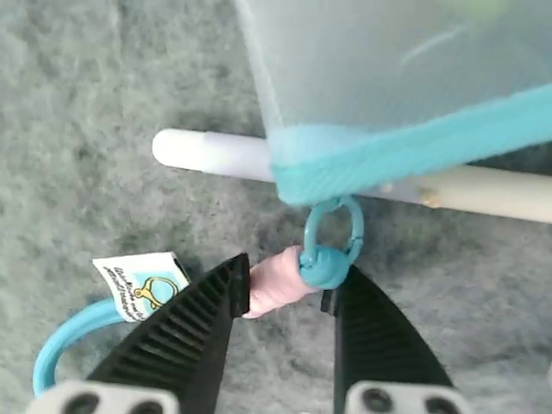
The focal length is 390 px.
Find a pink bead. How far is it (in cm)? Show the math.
Position in the image: (279, 286)
Edges: (263, 260), (282, 306)
Size in the image = sqrt((282 - 263)^2 + (306 - 260)^2) = 50 px
True size ≈ 1.6 cm
Depth = focal length * true size / size in the image = 390 * 1.6 / 50 = 12.5 cm
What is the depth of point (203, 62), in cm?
12.0
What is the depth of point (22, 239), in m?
0.150
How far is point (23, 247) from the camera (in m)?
0.151
